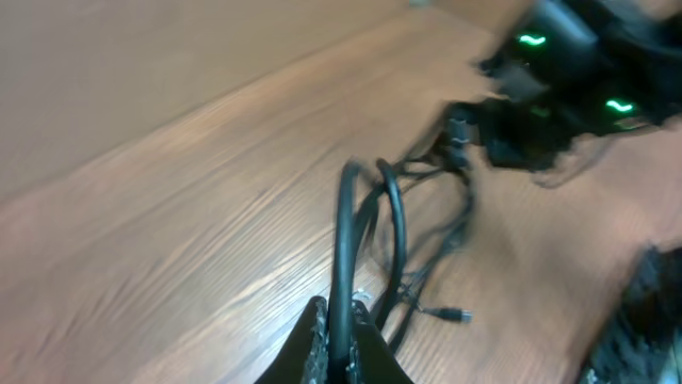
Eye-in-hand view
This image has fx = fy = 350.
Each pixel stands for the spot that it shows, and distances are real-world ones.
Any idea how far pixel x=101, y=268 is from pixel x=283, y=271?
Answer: 253 mm
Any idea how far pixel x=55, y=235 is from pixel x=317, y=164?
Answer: 408 mm
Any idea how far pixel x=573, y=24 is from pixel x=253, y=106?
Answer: 575 mm
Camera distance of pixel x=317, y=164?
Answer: 614 mm
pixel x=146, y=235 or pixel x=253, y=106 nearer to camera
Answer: pixel x=146, y=235
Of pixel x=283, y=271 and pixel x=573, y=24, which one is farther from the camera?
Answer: pixel x=283, y=271
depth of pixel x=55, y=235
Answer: 504 mm
